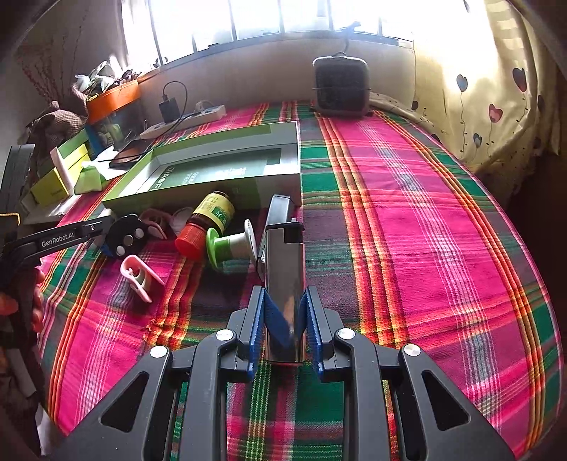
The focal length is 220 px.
> Report the depth value at the point at (440, 97).
around 37.6 centimeters
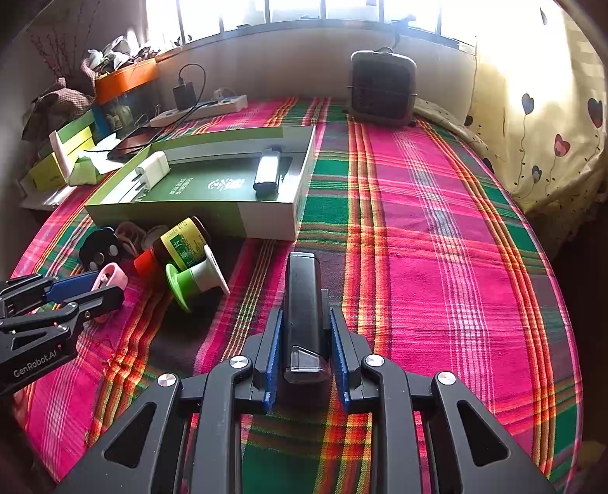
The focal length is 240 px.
> Report the depth value at the point at (296, 307).
around 10.9 centimeters
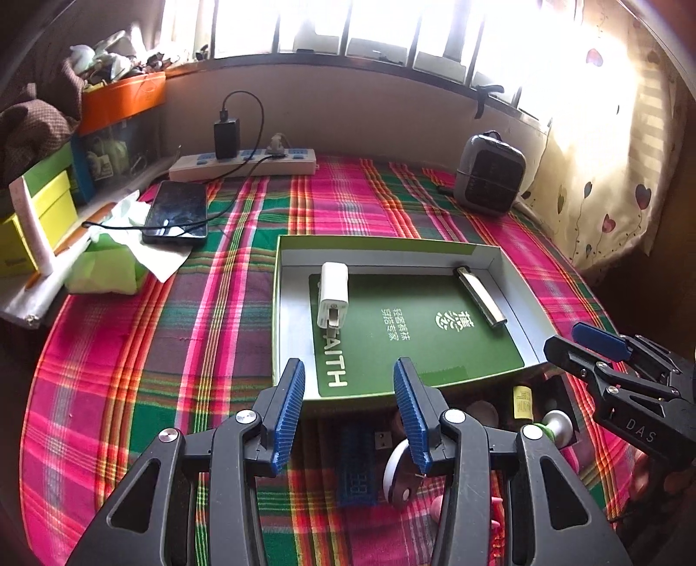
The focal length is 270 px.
> Report the depth value at the point at (215, 187).
around 35.0 centimeters
